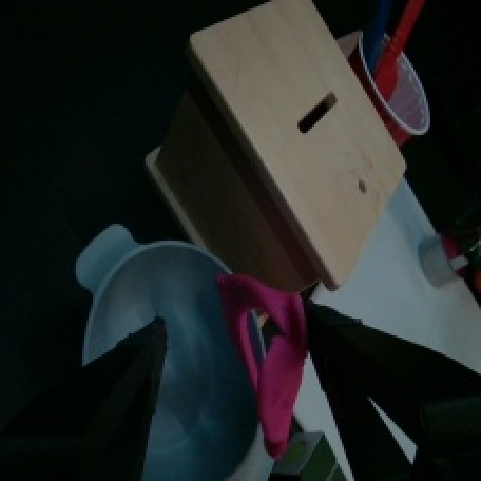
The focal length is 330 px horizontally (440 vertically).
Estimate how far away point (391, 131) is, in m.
0.352
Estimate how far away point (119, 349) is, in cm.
10.9
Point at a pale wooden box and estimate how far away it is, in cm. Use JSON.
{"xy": [277, 161], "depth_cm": 23.9}
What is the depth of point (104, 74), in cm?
33.6
